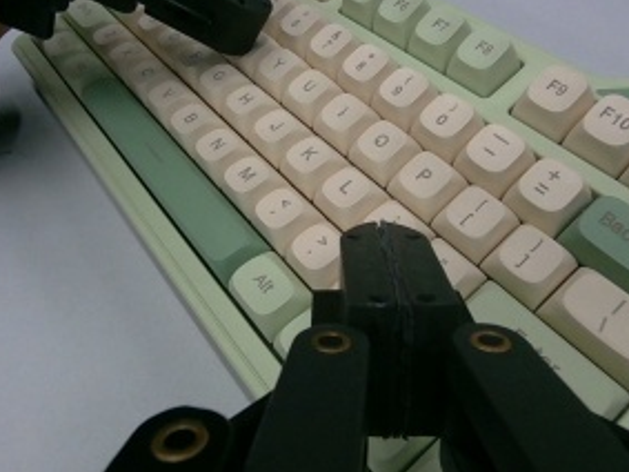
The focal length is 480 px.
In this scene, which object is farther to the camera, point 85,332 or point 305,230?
point 85,332

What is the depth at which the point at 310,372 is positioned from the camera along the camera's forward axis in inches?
2.53

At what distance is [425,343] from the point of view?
7.2cm

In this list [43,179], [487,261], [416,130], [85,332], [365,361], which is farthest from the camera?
[43,179]

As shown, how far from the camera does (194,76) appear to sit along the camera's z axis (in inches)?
7.49

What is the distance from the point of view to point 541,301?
11.9 cm

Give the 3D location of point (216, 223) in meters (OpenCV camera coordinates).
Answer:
(-0.030, -0.004, 0.153)

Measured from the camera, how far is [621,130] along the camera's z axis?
0.13m

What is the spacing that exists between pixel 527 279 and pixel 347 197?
55 mm

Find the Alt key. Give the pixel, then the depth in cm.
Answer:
(258,283), 13.8 cm

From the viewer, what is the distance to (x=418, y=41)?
0.544 feet

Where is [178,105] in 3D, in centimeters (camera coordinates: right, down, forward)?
(-5.1, -4.9, 18.4)

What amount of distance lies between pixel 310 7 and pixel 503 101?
85 millimetres

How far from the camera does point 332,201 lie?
145 millimetres

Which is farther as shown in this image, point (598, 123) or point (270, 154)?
point (270, 154)

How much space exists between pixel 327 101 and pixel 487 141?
0.06 m

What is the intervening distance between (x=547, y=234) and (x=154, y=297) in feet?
0.43

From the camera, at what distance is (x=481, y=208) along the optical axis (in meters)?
0.13
